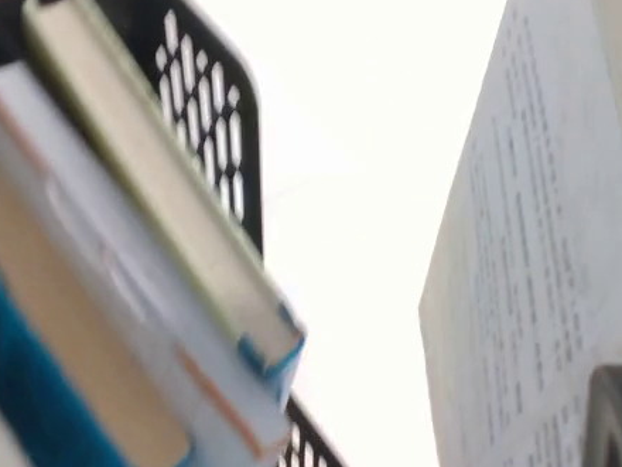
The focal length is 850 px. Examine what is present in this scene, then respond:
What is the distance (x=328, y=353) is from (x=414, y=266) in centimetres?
12.3

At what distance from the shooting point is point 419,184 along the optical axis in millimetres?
814

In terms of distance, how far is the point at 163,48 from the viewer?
19.37 inches

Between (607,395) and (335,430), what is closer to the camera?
(607,395)

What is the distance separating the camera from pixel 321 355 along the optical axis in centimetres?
66.7

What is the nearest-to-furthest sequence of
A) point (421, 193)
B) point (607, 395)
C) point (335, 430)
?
1. point (607, 395)
2. point (335, 430)
3. point (421, 193)

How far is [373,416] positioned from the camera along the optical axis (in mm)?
643

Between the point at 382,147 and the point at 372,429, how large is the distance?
0.26 meters

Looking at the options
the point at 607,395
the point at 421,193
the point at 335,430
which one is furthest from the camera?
the point at 421,193

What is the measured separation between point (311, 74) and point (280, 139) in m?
0.06

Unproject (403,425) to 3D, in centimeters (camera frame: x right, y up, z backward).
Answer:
(7.0, -14.4, -64.3)

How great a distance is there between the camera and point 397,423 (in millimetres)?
643

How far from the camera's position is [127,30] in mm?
476

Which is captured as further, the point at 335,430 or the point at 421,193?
the point at 421,193

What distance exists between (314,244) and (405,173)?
135 mm

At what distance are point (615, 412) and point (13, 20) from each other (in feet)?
1.25

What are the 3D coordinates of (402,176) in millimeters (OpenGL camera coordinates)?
(87, 55, -812)

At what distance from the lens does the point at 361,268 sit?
28.69 inches

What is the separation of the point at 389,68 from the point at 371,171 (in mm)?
107

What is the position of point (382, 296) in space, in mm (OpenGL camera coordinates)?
(60, -53, -715)

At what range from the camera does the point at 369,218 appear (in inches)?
30.18

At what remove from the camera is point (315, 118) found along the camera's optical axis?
689 millimetres
